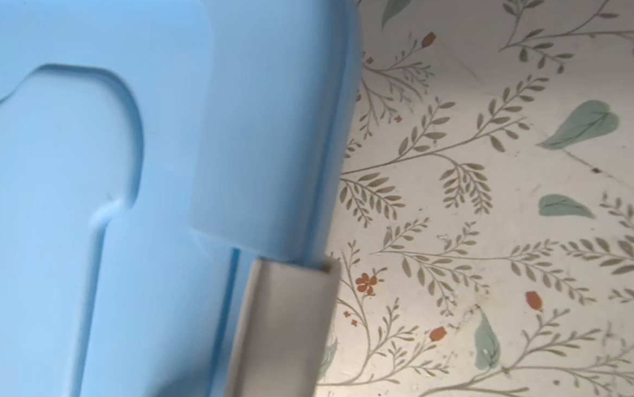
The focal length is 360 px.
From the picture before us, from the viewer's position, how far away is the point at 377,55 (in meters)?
0.254

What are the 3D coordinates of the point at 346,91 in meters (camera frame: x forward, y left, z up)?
(0.081, -0.005, 0.020)

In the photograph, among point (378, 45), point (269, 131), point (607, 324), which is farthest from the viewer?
point (378, 45)

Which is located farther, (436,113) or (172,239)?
(436,113)

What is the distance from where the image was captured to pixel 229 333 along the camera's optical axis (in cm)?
7.7

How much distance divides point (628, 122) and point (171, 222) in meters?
0.234

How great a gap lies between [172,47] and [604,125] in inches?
8.84

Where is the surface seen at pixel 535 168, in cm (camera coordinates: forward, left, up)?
(23.3, -11.1, 1.3)

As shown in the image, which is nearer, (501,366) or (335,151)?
(335,151)

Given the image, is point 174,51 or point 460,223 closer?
point 174,51

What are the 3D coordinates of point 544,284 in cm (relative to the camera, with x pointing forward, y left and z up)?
(22.8, -11.6, -4.5)

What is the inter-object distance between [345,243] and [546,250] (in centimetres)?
10.3

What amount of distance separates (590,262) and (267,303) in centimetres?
20.9

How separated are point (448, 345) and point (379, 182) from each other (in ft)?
0.325

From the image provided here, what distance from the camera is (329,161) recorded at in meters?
0.080

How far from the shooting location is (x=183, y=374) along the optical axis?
0.261ft

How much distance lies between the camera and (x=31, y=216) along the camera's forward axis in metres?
0.092

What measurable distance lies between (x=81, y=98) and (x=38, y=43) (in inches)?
1.04

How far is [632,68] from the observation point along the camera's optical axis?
0.749 feet

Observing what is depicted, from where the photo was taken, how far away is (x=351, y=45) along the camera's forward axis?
0.080 meters

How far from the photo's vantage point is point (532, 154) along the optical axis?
233mm

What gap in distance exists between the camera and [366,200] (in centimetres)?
25.0

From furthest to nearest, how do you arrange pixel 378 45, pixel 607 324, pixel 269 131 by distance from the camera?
pixel 378 45 > pixel 607 324 > pixel 269 131
